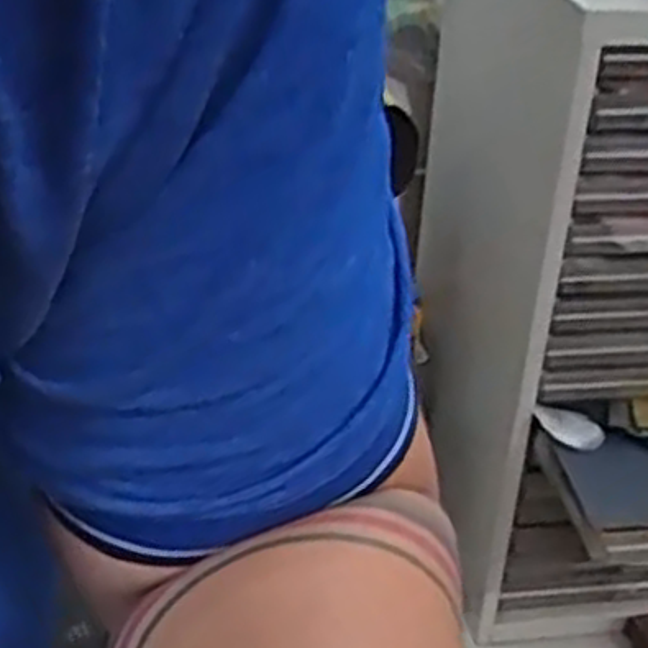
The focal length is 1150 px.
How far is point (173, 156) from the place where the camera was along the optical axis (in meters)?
0.225

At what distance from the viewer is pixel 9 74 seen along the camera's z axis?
0.659ft

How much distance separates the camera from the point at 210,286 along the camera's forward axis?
247 millimetres

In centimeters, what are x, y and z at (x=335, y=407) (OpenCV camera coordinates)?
(0.3, 2.2, 29.3)

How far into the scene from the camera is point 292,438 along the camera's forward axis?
0.287 m

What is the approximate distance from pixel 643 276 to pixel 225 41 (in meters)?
1.018

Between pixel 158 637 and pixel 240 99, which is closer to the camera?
pixel 240 99

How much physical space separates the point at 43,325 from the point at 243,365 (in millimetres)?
48

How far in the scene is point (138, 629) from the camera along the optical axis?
0.309 meters

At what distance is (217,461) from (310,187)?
0.237 ft

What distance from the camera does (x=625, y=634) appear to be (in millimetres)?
1295

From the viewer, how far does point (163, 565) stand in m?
0.317

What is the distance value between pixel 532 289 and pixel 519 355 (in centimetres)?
7.1

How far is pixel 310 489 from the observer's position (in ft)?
1.002

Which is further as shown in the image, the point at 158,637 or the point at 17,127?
the point at 158,637

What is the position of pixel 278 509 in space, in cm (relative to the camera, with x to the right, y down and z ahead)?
(-1.2, 4.9, 30.3)

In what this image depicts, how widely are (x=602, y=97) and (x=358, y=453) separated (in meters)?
0.786

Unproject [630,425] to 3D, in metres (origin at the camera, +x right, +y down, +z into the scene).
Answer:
(0.304, 0.102, 1.148)

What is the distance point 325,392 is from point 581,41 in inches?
29.49

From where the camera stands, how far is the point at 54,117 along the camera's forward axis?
20.7 centimetres
